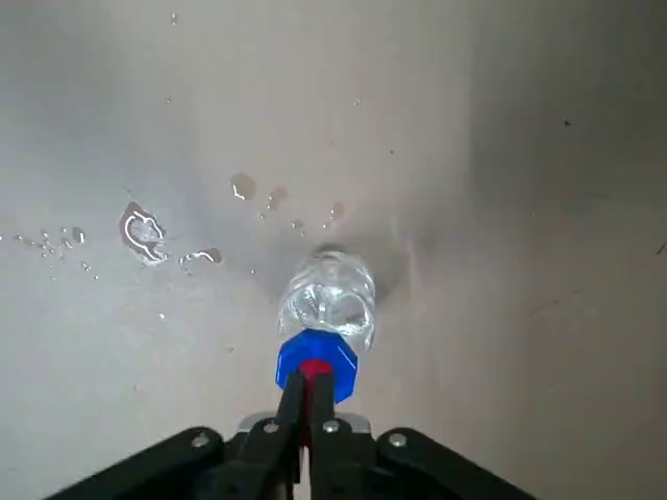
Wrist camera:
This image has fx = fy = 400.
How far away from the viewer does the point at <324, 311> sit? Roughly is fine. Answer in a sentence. From the viewpoint of this photo, the point at <324, 311> is 210 mm away.
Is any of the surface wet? Yes, there are drops on it.
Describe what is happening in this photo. A black gripper reaches in from the bottom edge, with its fingers at a clear container that has a blue and red top. The container is on a plain greyish surface. Drops and small puddles of clear liquid are scattered on the surface, mostly to the left.
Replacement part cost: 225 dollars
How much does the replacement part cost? 225 dollars
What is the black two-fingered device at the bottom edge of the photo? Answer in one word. Gripper
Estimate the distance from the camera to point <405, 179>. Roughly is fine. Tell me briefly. The camera is separated from point <405, 179> by 253 mm.
